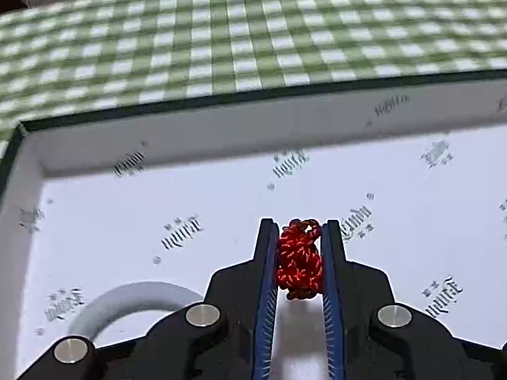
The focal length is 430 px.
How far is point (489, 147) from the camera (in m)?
0.21
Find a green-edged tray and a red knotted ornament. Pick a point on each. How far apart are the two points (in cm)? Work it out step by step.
Green-edged tray: pixel (439, 87), depth ~ 19.9 cm
Red knotted ornament: pixel (297, 263), depth ~ 11.2 cm
Offset in the image plane ~ 8.8 cm
Depth offset = 19.9 - 11.2 = 8.7 cm
Total distance = sqrt(offset in the image plane**2 + depth offset**2) = sqrt(8.8**2 + 8.7**2) = 12.4 cm
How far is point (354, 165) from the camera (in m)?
0.20
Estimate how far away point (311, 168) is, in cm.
19.7
